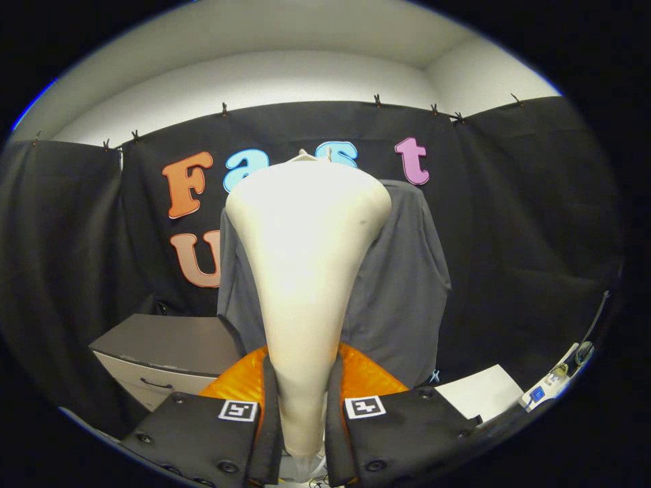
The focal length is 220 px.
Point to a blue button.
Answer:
(537, 394)

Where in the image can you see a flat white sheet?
(483, 393)

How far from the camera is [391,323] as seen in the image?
413mm

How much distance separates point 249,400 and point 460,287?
1.362 meters

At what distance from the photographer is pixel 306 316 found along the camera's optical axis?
0.097 meters

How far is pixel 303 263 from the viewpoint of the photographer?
0.099m

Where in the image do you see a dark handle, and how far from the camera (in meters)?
(167,386), 0.345 meters

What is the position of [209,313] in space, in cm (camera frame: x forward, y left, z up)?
(106.2, 63.8, -44.4)

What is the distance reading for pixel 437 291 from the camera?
1.334ft

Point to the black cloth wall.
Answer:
(66,237)

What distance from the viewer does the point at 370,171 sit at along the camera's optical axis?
101.4 cm

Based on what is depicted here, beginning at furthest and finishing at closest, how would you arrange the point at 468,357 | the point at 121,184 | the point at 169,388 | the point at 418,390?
the point at 468,357 > the point at 121,184 > the point at 169,388 > the point at 418,390

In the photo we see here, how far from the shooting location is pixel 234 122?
0.925 meters

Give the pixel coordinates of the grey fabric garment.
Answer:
(404,285)

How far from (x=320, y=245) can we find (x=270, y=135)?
1089mm

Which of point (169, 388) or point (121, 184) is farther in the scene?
point (121, 184)

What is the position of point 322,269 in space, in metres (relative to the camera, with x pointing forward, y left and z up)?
(0.101, 0.001, -0.013)

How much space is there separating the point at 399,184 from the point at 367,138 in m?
0.731

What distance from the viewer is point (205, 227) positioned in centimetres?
98.6

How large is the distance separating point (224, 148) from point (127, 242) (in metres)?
0.828

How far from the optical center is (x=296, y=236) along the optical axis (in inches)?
3.91

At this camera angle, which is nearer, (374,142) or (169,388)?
(169,388)
